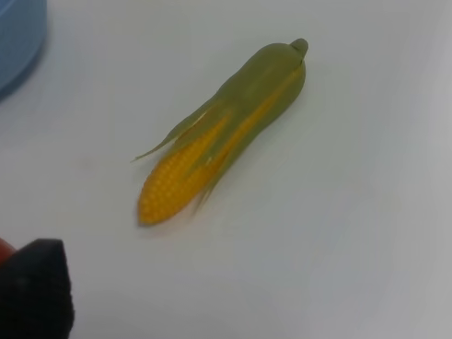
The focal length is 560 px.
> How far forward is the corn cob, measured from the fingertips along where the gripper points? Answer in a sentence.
The corn cob is 28.2 cm ahead.
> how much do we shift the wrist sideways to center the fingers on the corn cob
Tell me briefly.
5.0 cm left to line up with the corn cob.
